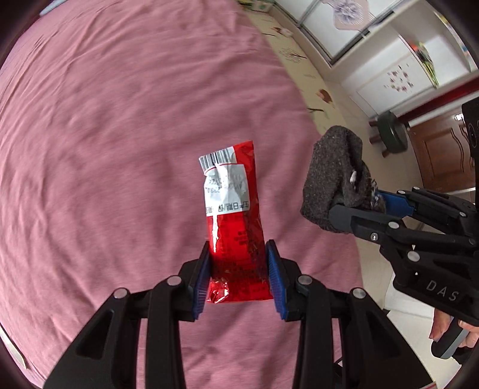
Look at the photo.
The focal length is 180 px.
> So which is further, the pink bedspread at (115,95) or the stool at (389,130)?
stool
> I need the width of the red snack wrapper at (235,231). Give it in millimeters. Just the number.
30
> Tell me how far it is between the stool at (389,130) and the pink bedspread at (115,95). Give it in millimeters. Just the number.
1438
> What's the depth to the red snack wrapper at (235,231) (millimeters)? Just the number.
98
